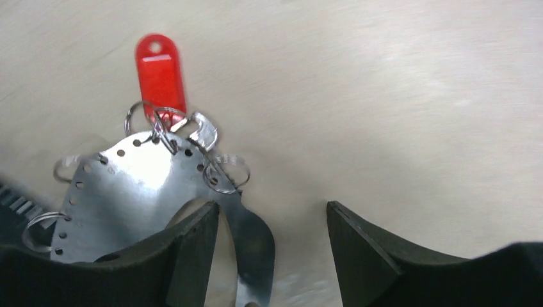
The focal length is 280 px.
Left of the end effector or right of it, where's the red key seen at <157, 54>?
left
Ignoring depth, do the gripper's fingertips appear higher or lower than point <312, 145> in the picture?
lower
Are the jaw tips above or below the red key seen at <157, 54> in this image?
below
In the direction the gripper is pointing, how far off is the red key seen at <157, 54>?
approx. 2.1 inches
